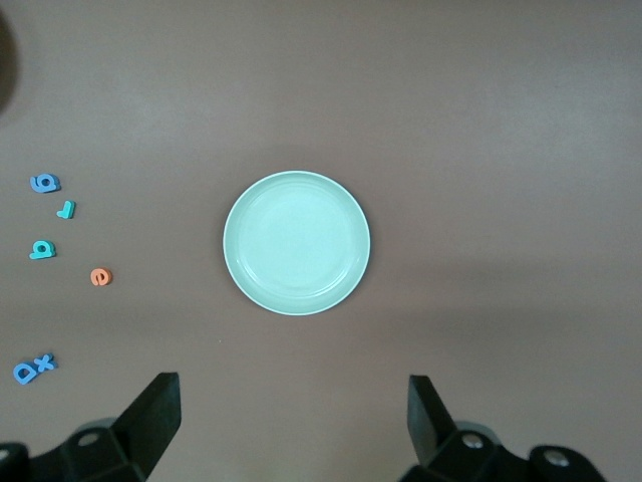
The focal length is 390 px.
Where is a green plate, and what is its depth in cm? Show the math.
Location: (297, 233)
Endpoints: (224, 243), (369, 243)
Size in the image = 369 - 224 = 145 px
Real size ≈ 19.8 cm
Distance = focal length × real size / size in the image = 390 × 19.8 / 145 = 53.3 cm
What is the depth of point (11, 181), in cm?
53.6
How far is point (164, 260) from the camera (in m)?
0.556
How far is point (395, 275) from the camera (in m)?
0.558
